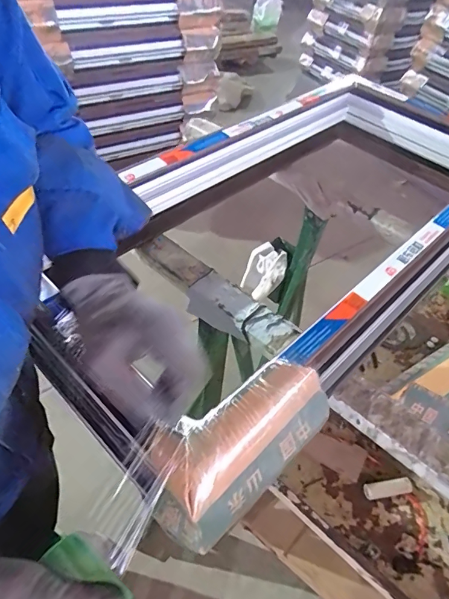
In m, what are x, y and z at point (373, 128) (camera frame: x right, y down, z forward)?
(0.374, -0.429, 1.076)

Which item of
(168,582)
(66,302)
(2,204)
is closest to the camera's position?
(2,204)

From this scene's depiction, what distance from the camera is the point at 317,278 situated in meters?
1.96

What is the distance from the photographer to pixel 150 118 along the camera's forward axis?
7.491 ft

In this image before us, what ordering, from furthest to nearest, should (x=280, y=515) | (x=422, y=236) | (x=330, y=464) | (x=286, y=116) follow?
(x=280, y=515) > (x=286, y=116) > (x=330, y=464) > (x=422, y=236)

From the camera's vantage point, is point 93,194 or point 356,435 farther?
point 356,435

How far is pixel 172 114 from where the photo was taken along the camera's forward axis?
7.557 ft

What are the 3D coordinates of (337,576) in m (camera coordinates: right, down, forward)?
(0.248, 0.606, 0.937)

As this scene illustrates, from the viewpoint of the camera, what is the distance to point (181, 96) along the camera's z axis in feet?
7.47

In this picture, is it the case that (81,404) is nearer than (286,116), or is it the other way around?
(81,404)

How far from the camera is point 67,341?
0.47 metres

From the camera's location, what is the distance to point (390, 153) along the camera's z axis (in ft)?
3.59

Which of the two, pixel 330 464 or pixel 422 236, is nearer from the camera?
pixel 422 236

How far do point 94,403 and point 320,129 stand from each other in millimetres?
955

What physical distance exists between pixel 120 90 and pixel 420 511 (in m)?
2.21

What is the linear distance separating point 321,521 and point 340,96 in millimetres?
960

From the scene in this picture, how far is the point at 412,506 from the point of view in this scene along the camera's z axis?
29.23 inches

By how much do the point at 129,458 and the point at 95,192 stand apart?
0.27 meters

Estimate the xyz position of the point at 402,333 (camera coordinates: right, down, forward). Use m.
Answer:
(0.419, 0.080, 1.008)

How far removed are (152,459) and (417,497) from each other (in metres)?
0.56

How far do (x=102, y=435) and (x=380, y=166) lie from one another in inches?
100.96

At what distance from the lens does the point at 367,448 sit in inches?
31.68

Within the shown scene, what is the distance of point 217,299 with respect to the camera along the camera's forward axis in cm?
72.2
